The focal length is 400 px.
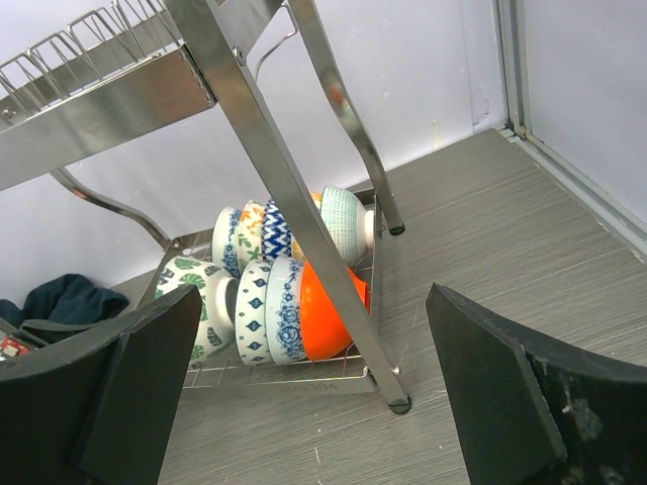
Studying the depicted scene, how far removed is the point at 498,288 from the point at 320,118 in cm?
38.6

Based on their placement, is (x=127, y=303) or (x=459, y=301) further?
(x=127, y=303)

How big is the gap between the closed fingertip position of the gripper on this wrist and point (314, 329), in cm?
22.7

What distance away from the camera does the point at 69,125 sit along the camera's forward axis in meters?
0.210

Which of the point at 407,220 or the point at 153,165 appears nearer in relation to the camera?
the point at 407,220

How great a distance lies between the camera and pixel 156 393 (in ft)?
0.366

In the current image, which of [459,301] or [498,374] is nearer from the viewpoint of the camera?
[498,374]

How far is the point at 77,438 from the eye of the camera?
7.6cm

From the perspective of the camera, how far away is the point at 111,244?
761mm

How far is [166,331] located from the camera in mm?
119

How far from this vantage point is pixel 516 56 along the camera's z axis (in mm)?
601

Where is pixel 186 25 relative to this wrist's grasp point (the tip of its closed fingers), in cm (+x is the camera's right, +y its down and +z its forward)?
(-5.5, -11.4, 2.1)

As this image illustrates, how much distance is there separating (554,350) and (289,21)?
0.599 metres

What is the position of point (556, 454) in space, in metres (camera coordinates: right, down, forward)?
(0.042, 0.037, 0.070)

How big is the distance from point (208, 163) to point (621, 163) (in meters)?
0.594

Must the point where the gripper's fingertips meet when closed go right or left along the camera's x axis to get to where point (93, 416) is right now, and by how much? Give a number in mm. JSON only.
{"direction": "left", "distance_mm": 45}

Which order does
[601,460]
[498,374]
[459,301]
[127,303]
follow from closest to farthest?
[601,460]
[498,374]
[459,301]
[127,303]

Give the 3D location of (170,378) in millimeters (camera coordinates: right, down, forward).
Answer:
(-45, 40, 122)

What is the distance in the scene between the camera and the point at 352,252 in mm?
456

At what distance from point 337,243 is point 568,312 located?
0.805 ft

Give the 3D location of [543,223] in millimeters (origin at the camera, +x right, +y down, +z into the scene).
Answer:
(276, -29, 483)

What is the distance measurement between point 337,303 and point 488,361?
0.660 ft

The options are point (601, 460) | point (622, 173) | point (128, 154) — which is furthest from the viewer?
point (128, 154)

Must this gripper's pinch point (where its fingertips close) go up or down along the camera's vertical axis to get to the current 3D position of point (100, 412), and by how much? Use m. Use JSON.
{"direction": "down", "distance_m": 0.018}

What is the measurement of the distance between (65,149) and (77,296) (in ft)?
2.077

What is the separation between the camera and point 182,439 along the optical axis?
0.474 m

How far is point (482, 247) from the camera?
0.497 meters
